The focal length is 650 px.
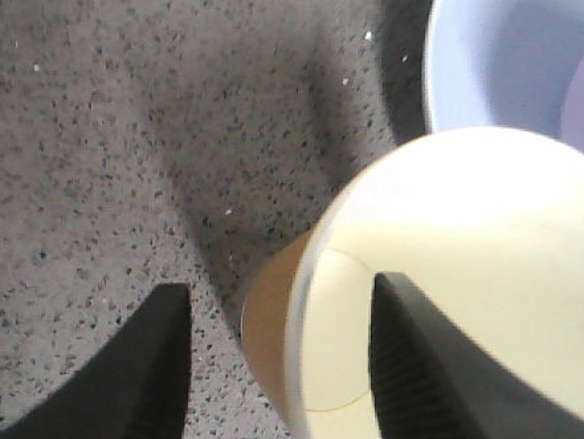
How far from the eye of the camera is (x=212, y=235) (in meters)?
0.24

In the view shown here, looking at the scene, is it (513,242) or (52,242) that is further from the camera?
(52,242)

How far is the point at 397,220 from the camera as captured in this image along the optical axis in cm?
17.8

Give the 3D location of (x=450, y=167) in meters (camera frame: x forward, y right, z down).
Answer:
(0.145, 0.035, -0.011)

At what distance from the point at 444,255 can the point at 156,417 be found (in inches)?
4.29

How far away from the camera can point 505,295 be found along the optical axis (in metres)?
0.17

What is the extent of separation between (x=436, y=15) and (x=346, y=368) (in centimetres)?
13.6

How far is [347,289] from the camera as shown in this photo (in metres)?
0.24

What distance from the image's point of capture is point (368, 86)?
0.845 ft

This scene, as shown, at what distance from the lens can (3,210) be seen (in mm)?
223

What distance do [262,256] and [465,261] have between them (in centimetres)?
8.9

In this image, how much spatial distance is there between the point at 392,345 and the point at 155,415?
0.124ft

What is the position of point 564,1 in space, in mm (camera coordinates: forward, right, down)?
(275, 116, -92)

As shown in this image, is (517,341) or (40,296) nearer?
(517,341)

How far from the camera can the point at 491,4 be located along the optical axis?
0.26 metres

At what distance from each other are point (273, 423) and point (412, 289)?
0.14m

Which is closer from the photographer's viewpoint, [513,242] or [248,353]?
[513,242]

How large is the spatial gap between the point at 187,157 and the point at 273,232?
0.04m

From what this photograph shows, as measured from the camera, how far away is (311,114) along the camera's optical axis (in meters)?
0.25

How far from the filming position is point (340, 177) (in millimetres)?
254

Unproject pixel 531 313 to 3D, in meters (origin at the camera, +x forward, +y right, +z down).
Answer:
(0.166, 0.059, 0.023)
